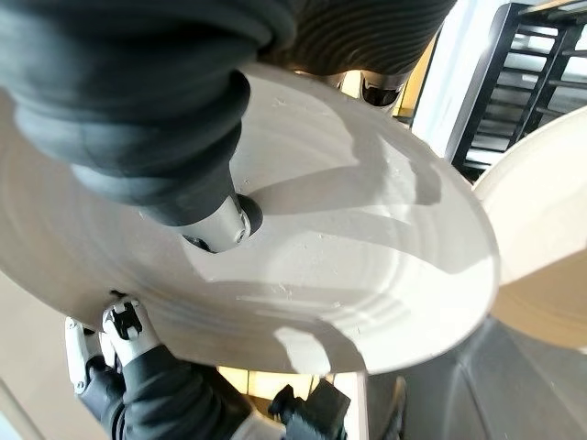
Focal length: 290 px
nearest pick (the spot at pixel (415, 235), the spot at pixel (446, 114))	the spot at pixel (415, 235)
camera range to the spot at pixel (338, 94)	84 millimeters
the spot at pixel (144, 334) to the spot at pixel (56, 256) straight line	65 millimeters
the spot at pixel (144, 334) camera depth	150 millimeters
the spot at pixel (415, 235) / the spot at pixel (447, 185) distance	36 millimeters
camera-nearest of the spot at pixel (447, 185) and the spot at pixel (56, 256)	the spot at pixel (447, 185)
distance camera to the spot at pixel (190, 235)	100 millimeters
